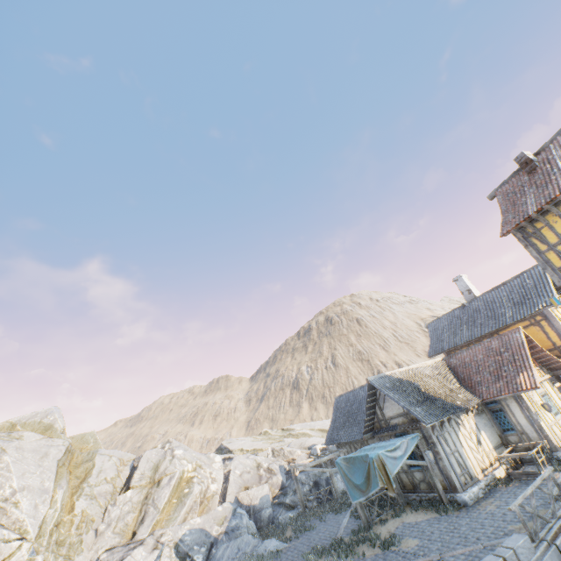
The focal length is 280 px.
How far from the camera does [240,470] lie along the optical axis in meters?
23.7

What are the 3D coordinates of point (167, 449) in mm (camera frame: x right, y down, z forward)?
(-9493, 14221, 23641)

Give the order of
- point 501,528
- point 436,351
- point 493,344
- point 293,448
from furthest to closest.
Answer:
point 293,448 > point 436,351 > point 493,344 > point 501,528

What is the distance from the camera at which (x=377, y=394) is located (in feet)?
57.1

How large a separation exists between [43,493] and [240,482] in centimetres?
1297

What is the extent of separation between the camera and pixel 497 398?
1573 cm

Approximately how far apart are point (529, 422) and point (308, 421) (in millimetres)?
61867

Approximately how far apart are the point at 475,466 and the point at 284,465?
17075mm

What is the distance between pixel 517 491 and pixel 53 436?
97.6 feet

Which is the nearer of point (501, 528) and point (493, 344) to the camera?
point (501, 528)

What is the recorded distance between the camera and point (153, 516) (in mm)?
17859

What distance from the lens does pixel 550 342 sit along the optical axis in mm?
18062

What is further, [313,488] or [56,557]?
[313,488]

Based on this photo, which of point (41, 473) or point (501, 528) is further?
point (41, 473)

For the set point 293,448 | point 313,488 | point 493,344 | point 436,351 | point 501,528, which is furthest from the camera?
point 293,448

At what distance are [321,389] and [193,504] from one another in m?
63.3

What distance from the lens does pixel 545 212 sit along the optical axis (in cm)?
1195

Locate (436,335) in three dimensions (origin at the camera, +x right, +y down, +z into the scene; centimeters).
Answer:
(1417, 496, 2541)

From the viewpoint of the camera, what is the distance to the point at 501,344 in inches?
677

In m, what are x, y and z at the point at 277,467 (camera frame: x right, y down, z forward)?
(-0.27, 16.69, 25.02)

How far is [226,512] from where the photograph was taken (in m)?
18.4

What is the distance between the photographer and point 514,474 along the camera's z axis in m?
13.4

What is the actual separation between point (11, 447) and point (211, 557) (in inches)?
590
